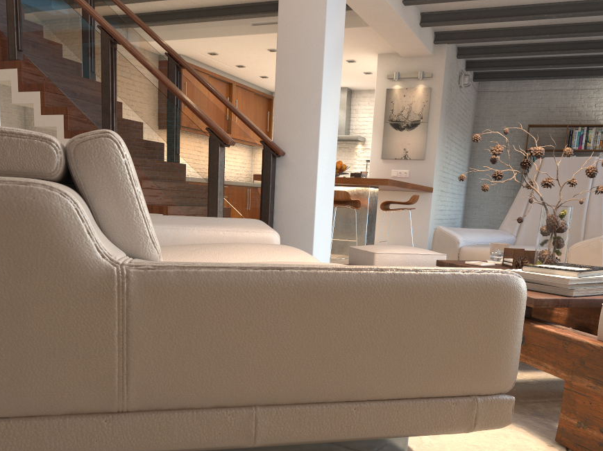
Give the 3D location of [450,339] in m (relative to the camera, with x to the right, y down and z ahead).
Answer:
(0.28, 0.21, 1.13)

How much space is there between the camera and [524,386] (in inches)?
86.3

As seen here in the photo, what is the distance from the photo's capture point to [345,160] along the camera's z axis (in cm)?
1259

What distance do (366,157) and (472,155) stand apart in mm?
2047

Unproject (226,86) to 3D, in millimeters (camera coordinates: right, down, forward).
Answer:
(-1368, -2491, 11554)

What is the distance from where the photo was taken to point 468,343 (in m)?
1.14

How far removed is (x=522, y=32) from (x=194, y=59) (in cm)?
504

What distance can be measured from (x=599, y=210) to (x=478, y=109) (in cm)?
875

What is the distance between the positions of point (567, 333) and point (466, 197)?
10904 mm

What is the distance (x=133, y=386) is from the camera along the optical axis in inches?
37.9

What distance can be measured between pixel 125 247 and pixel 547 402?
5.05 feet

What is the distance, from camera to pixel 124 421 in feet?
3.16

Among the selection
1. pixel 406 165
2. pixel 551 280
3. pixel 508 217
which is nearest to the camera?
pixel 551 280

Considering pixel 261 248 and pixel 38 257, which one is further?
pixel 261 248

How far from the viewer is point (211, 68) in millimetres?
10973

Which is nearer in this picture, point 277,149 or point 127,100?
point 127,100

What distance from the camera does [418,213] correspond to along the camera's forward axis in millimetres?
9273

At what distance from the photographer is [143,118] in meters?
4.95

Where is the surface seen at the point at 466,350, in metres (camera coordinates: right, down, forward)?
(0.32, 0.24, 1.14)

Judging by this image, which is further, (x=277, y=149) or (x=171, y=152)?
(x=277, y=149)

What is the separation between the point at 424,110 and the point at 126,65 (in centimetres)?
528

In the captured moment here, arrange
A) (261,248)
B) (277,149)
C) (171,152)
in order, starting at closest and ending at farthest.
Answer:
(261,248)
(171,152)
(277,149)

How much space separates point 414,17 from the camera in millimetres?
8008
